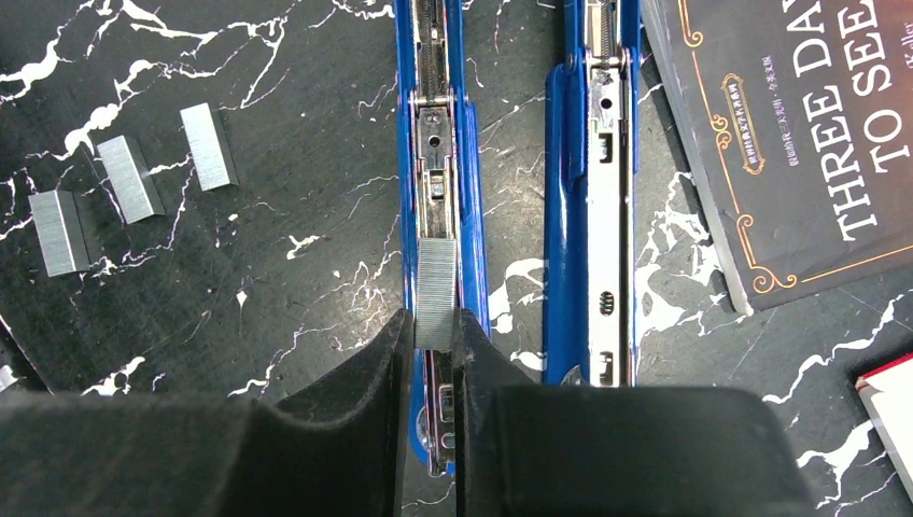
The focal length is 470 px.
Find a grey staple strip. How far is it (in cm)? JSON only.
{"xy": [435, 301], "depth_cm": 15.0}
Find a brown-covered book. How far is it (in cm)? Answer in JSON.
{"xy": [787, 70], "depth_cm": 17.4}
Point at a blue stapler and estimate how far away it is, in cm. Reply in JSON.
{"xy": [591, 86], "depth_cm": 16.4}
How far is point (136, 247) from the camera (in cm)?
20.0
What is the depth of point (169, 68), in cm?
19.5
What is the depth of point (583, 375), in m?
0.17
